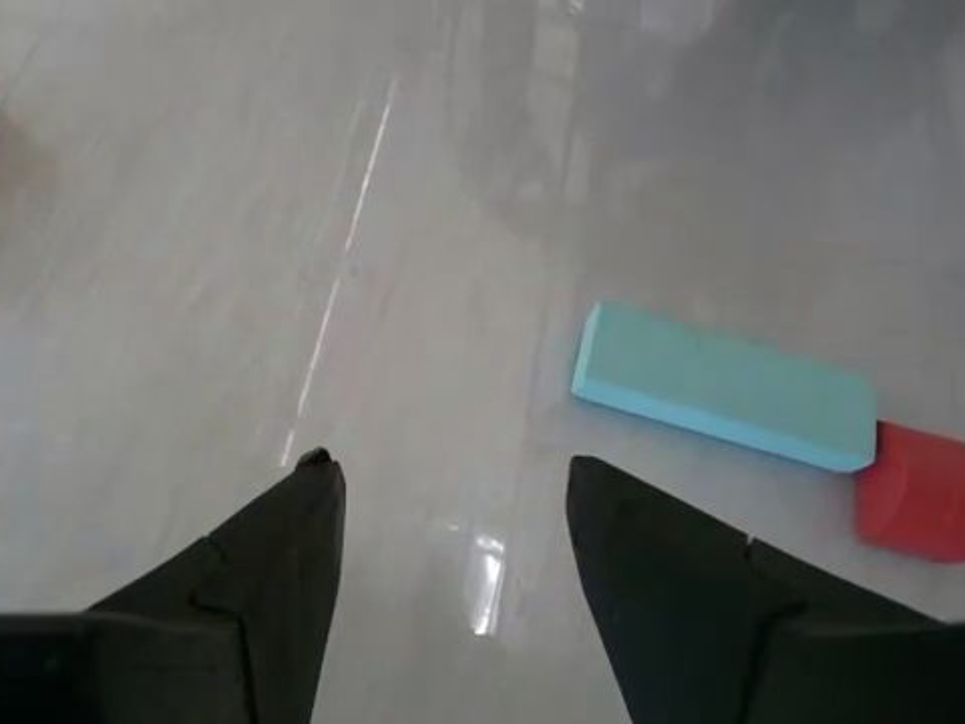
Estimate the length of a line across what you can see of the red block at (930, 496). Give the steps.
Real span ≈ 3.7 cm
Endpoints: (915, 555), (947, 437)
Span in the image = √((947 - 915)² + (555 - 437)²) = 122 px
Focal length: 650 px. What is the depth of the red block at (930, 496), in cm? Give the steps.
Depth = focal length × real span / span in the image = 650 × 3.7 / 122 = 19.7 cm
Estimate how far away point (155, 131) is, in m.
0.244
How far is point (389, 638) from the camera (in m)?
0.183
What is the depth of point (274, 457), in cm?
20.0
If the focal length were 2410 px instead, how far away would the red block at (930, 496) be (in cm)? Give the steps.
Depth = focal length × real span / span in the image = 2410 × 3.7 / 122 = 73.1 cm
